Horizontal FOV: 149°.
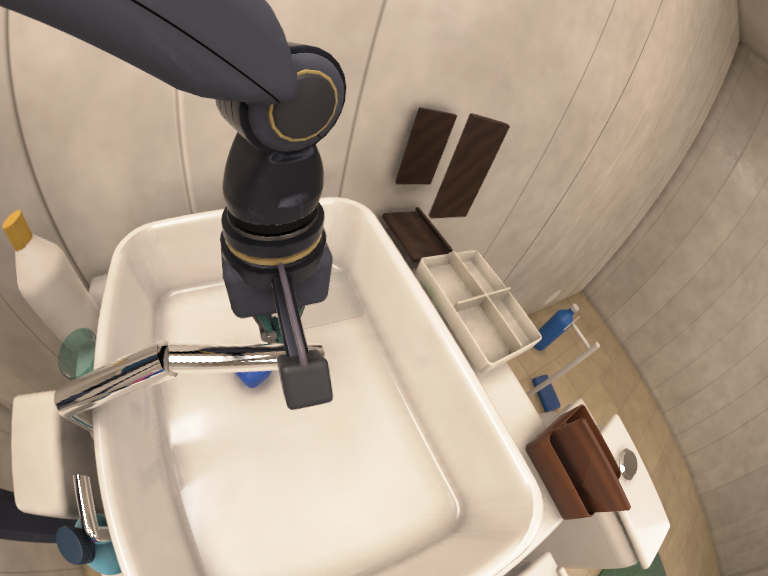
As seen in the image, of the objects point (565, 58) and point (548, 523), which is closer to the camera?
point (548, 523)

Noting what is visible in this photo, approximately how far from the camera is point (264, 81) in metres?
0.077

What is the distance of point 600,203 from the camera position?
98.3cm

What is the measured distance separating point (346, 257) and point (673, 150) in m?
1.926

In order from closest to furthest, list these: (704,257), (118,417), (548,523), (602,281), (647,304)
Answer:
(118,417) → (548,523) → (704,257) → (647,304) → (602,281)

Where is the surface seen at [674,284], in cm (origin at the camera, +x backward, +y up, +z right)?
(-138.5, 2.5, 211.4)

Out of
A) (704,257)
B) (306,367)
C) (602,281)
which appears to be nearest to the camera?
(306,367)

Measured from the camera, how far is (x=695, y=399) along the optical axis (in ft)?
3.932

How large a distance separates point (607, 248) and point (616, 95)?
1.418 meters

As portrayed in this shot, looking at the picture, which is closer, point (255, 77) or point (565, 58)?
point (255, 77)

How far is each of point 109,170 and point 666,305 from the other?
2.775 meters

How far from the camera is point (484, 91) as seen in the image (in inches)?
16.31

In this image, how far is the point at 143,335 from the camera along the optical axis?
272 mm

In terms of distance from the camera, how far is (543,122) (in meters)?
0.519

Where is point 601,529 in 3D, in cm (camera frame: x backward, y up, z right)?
(-32.4, -48.3, 43.5)

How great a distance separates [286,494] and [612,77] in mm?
1057

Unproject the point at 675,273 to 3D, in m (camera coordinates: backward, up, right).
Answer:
(-1.368, 0.105, 2.107)

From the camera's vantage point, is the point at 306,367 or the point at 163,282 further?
the point at 163,282

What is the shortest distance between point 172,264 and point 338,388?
28.5 cm

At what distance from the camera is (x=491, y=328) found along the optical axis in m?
0.436

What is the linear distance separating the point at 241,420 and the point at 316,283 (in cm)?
21.6

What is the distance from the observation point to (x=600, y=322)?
1.965m

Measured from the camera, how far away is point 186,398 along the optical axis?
27.8 centimetres
